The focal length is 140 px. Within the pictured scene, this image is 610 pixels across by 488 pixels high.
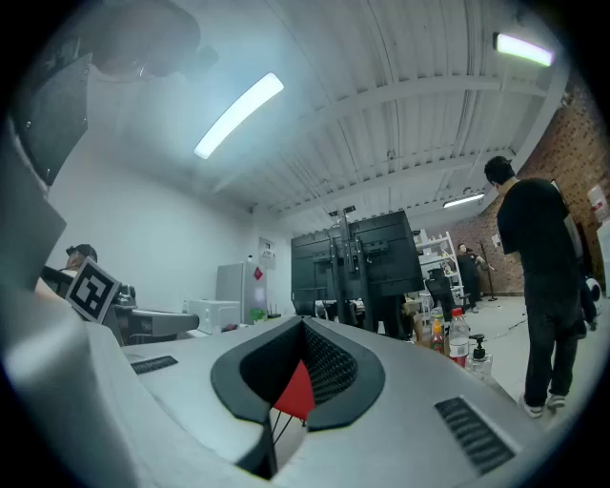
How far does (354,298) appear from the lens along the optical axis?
3.653 feet

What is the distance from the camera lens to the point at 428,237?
12.028 feet

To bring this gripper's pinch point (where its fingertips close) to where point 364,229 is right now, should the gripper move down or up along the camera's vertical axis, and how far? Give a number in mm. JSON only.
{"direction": "up", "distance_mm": 187}

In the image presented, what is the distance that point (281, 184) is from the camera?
8.654 feet

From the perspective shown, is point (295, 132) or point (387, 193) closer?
point (295, 132)

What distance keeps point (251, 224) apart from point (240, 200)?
55.0 centimetres

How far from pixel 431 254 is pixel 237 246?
210.76 inches

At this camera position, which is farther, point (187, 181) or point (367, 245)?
point (187, 181)

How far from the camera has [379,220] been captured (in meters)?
1.25

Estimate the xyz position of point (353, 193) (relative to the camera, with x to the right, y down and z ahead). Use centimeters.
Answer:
(98.8, -98.0, 269.7)

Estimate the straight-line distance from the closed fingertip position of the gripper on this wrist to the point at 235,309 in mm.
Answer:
1346

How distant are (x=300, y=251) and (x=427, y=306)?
308.1cm

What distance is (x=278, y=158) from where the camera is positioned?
6.837 feet

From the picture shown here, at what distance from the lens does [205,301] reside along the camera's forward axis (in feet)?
3.47

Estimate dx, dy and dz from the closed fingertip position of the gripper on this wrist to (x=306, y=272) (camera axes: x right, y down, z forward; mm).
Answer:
(40, 242, 1360)

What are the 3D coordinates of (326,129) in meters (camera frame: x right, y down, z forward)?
(0.316, -1.558, 1.659)

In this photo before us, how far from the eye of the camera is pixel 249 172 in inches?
89.26

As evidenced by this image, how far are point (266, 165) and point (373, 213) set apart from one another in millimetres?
3057

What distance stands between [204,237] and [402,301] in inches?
120.77

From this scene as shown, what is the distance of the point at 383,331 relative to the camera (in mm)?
1511

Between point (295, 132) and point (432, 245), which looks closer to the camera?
point (295, 132)

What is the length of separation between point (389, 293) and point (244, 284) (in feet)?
5.23

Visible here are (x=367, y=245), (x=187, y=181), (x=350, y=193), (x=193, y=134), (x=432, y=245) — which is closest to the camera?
(x=367, y=245)

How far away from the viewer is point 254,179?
2.43 meters

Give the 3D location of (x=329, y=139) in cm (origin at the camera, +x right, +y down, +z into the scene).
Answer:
(37.7, -150.2, 181.4)

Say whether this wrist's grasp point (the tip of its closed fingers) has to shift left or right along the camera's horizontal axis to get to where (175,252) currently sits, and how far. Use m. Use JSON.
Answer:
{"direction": "left", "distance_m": 1.714}

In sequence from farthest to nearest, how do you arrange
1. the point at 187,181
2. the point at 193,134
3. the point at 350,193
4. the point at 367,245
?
the point at 350,193 → the point at 187,181 → the point at 193,134 → the point at 367,245
